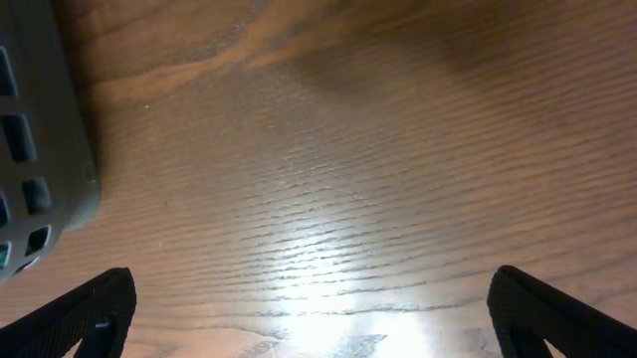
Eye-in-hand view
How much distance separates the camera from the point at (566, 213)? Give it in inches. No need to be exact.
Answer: 7in
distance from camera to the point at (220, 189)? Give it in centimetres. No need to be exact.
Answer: 21cm
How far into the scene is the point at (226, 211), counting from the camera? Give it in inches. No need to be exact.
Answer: 8in
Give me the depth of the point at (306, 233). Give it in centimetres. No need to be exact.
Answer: 20cm
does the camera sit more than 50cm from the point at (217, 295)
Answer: no
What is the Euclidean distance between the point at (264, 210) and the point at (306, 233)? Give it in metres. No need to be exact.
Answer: 0.03m
